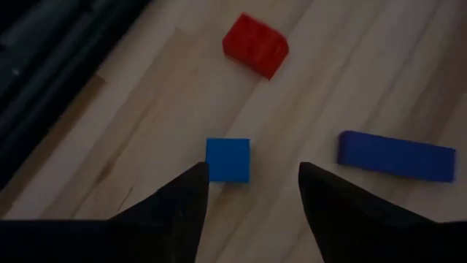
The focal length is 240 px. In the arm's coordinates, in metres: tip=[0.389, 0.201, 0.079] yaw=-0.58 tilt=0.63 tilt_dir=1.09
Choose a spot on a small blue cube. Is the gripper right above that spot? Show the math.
Small blue cube: at (228, 159)
Going straight down, the gripper lands at: (255, 184)
Gap right in the picture ~ -0.018 m
Gap up in the picture ~ 0.015 m
Picture right, in the arm's axes = (cos(yaw), sin(yaw)) = (cos(-0.58), sin(-0.58)) = (0.836, -0.548)
Picture up, in the arm's axes = (-sin(yaw), cos(yaw)) = (0.548, 0.836)
Move = gap right * picture right + gap up * picture up = -0.018 * (0.836, -0.548) + 0.015 * (0.548, 0.836) = (-0.007, 0.022) m
Target = tip + move = (0.389, 0.201) + (-0.007, 0.022) = (0.382, 0.223) m
Length of the move = sqrt((-0.007)**2 + 0.022**2) = 0.023 m
Lined up (within 0.02 m)? 0.023 >= 0.02, so no
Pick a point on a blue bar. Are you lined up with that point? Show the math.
Blue bar: at (396, 155)
Going straight down, the gripper lands at: (255, 184)
Gap right in the picture ~ 0.097 m
Gap up in the picture ~ 0.018 m
Picture right, in the arm's axes = (cos(yaw), sin(yaw)) = (cos(-0.58), sin(-0.58)) = (0.836, -0.548)
Picture up, in the arm's axes = (-sin(yaw), cos(yaw)) = (0.548, 0.836)
Move = gap right * picture right + gap up * picture up = 0.097 * (0.836, -0.548) + 0.018 * (0.548, 0.836) = (0.091, -0.038) m
Target = tip + move = (0.389, 0.201) + (0.091, -0.038) = (0.480, 0.163) m
Length of the move = sqrt(0.091**2 + (-0.038)**2) = 0.099 m
Lined up (within 0.02 m)? 0.099 >= 0.02, so no
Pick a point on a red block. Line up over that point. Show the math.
Red block: at (255, 44)
Going straight down, the gripper lands at: (255, 184)
Gap right in the picture ~ 0.002 m
Gap up in the picture ~ 0.104 m
Picture right, in the arm's axes = (cos(yaw), sin(yaw)) = (cos(-0.58), sin(-0.58)) = (0.836, -0.548)
Picture up, in the arm's axes = (-sin(yaw), cos(yaw)) = (0.548, 0.836)
Move = gap right * picture right + gap up * picture up = 0.002 * (0.836, -0.548) + 0.104 * (0.548, 0.836) = (0.059, 0.086) m
Target = tip + move = (0.389, 0.201) + (0.059, 0.086) = (0.448, 0.287) m
Length of the move = sqrt(0.059**2 + 0.086**2) = 0.104 m
Lined up before moving (within 0.02 m)? 0.104 >= 0.02, so no
